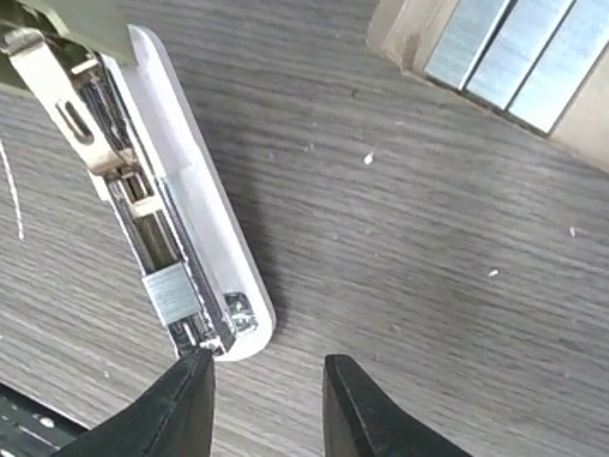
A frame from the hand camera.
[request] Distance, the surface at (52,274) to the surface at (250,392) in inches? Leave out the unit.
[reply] 4
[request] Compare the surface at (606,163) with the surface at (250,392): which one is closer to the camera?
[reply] surface at (606,163)
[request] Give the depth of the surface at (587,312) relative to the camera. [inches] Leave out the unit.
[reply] 7
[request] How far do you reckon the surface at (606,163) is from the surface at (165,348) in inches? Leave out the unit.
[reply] 6
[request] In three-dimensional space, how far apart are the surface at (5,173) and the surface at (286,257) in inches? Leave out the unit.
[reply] 5
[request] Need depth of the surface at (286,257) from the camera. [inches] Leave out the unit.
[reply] 9
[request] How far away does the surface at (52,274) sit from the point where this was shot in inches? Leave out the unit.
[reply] 10
